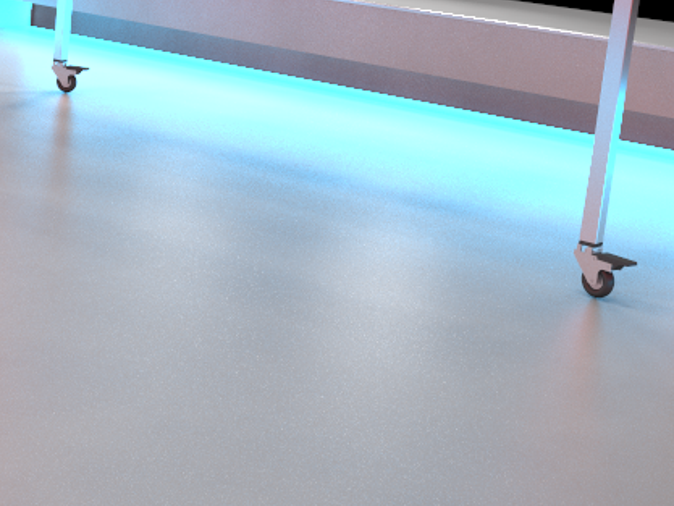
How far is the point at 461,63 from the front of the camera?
3.48 metres

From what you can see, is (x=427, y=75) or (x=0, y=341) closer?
(x=0, y=341)

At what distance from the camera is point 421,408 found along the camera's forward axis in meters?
1.54

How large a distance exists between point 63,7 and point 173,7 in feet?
2.43

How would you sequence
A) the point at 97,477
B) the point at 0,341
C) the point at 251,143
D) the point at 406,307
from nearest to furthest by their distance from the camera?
the point at 97,477, the point at 0,341, the point at 406,307, the point at 251,143

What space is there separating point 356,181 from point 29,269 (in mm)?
930

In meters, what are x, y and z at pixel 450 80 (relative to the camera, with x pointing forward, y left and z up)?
(3.73, -0.29, 0.45)

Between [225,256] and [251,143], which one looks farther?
[251,143]

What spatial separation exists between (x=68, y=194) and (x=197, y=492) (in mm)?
1107

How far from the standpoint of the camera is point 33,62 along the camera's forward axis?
370 cm

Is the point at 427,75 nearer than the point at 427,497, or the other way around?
the point at 427,497

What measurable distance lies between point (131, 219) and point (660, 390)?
33.3 inches

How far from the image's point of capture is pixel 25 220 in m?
2.09

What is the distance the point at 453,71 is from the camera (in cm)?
350

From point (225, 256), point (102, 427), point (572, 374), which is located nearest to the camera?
point (102, 427)

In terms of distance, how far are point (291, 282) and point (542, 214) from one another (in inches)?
29.9

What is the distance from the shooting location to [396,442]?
1.44 meters

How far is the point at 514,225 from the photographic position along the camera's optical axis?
2457mm

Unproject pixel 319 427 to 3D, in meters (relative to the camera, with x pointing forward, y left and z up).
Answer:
(1.45, 0.02, -0.17)

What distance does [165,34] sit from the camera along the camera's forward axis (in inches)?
166

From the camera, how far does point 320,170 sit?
8.93ft

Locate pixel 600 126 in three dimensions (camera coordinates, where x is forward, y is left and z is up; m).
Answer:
(2.02, -0.36, 0.17)

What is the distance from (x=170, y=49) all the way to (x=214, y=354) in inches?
107
